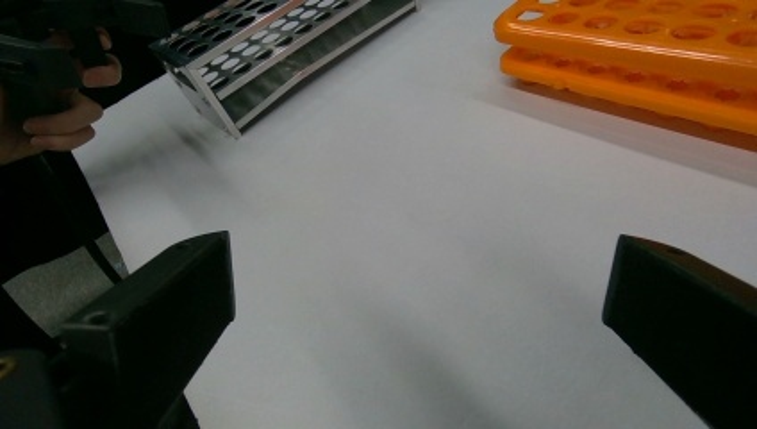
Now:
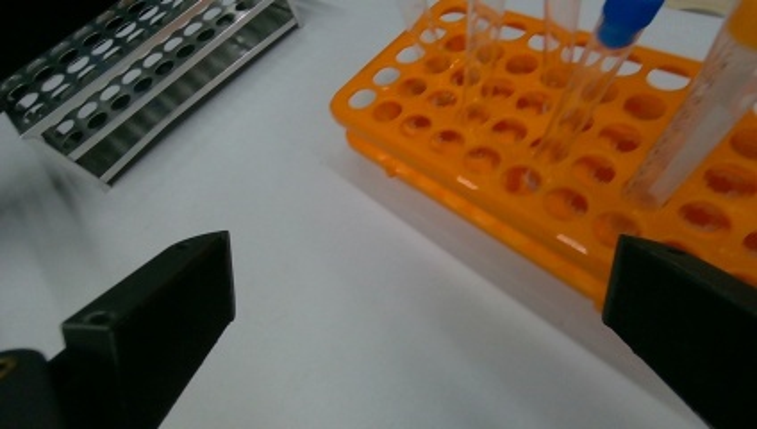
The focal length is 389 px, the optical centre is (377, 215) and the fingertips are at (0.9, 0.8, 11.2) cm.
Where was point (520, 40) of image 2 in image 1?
out of view
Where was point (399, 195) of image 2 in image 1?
[563, 112]
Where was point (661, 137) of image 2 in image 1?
out of view
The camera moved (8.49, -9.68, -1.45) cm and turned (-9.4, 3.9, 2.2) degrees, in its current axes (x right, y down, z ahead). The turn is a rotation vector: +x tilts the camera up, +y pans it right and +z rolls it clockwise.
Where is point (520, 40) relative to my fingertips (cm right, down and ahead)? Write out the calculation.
Same point in image 1: out of view, so can't triangulate
Depth ≈ 22.8 cm
Right of the camera ≈ 8.5 cm
Down from the camera ≈ -10.4 cm
From the fingertips = (right, down, depth) − fingertips = (8.5, -10.4, 22.8) − (0.9, 0.8, 11.2) = (7.6, -11.2, 11.6) cm
If I closed now, would that point be between the fingertips? no
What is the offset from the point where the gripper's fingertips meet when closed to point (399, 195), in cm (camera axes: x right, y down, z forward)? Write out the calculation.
Same point in image 1: (563, 112)
Lens distortion: small
With the camera's turn undone = (563, 112) rotated by (9.4, -3.9, -2.2) degrees = (536, 37)
Shift in y = 37 − 195 = -158 px
Pixels from centre = 37 − 215 = -178 px
Depth = (focal length × move down − pixels from centre × move ahead) / shift = (389 × (-9.68) − (-178) × (-1.45)) / (-158) = (-3765.52 − 258.1) / (-158) = -4023.62 / (-158) = 25.5 cm
Right of the camera = (x − centre x) × depth / focal length = (399 − 377) × 25.5 / 389 = 1.4 cm
Down from the camera = (y − centre y) × depth / focal length = (195 − 215) × 25.5 / 389 = -1.3 cm
From the fingertips = (right, down, depth) − fingertips = (1.4, -1.3, 25.5) − (0.9, 0.8, 11.2) = (0.5, -2.1, 14.3) cm
If I closed now, would that point be between the fingertips? no
